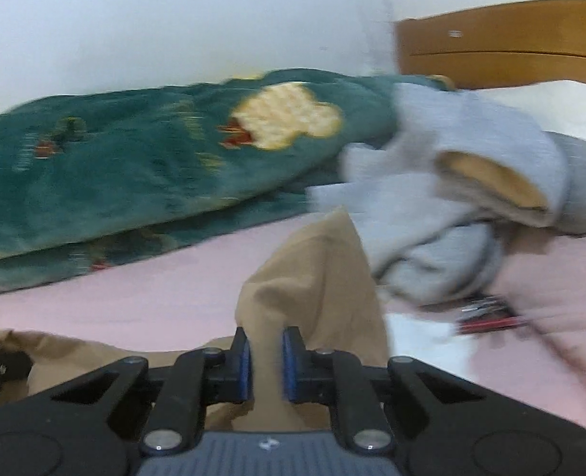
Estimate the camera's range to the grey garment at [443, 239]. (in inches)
Estimated at 17.0 inches.
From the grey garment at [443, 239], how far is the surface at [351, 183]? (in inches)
~9.0 inches
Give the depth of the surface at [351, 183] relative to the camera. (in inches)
It's about 24.4 inches away.
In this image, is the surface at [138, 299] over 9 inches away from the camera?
yes
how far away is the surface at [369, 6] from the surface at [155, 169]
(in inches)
45.3 inches or so.
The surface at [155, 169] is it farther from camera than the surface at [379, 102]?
no
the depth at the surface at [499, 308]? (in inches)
16.1 inches or so.
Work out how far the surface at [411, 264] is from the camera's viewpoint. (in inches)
The camera is 18.0 inches from the surface at [411, 264].
